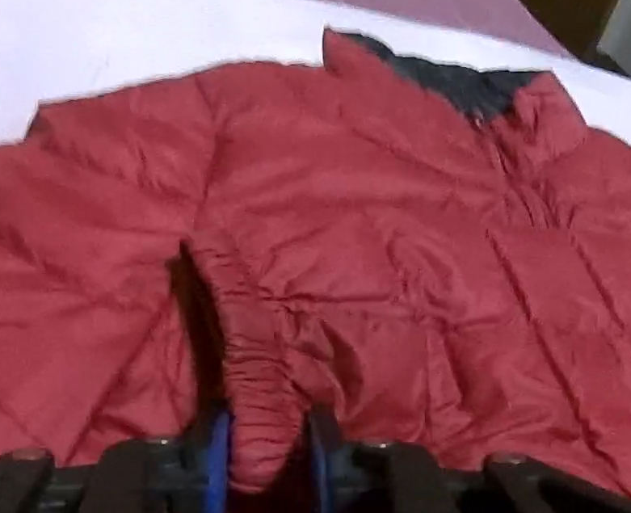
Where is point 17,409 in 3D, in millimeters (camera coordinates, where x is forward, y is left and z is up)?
(138, 76, -39)

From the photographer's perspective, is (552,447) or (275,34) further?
(275,34)

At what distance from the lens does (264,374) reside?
14.5 cm

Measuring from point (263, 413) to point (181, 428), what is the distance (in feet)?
0.095

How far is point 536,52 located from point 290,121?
368 mm

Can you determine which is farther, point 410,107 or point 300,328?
point 410,107

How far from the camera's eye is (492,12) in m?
1.429

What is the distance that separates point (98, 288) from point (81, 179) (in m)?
0.056

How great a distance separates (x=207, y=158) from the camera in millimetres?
247

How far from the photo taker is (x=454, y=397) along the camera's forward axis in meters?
0.182

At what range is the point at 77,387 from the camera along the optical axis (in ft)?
0.489

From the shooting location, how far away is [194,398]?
0.520 ft

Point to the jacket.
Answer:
(367, 241)

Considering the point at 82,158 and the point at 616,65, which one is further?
the point at 616,65

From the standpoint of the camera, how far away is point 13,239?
189 mm

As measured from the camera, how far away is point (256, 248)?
193mm

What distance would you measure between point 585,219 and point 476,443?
17.9cm

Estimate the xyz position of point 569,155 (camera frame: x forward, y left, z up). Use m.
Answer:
(0.339, -0.153, 0.061)
